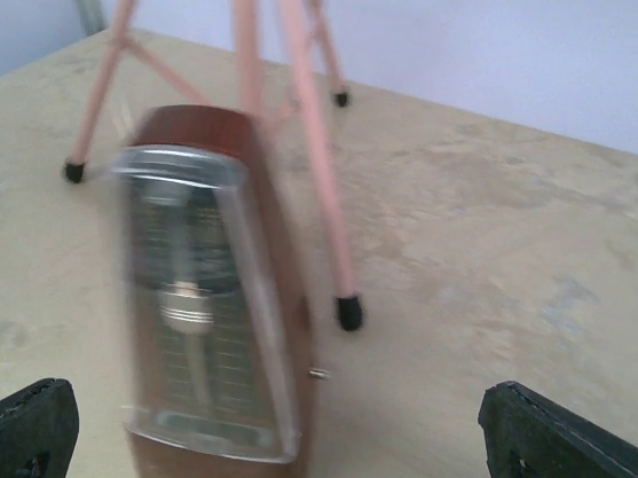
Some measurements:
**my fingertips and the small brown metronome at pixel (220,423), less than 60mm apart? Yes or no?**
No.

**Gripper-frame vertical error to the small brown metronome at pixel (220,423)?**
Down 79mm.

